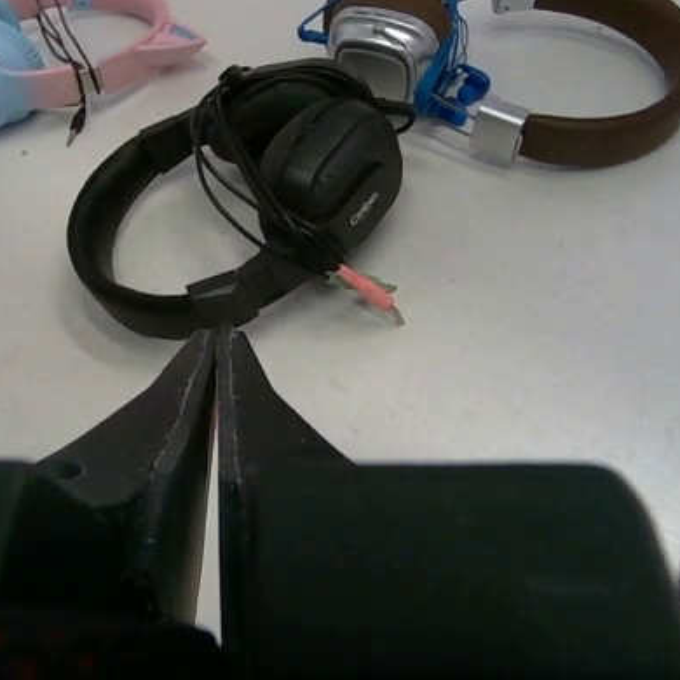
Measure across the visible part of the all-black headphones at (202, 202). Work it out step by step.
Real size ≈ 18.0 cm
Opposite edges: (70, 215), (400, 184)
Apparent size = √((400 - 70)² + (215 - 184)²) = 331 px
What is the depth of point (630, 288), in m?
0.322
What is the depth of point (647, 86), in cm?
40.8
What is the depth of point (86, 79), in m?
0.485
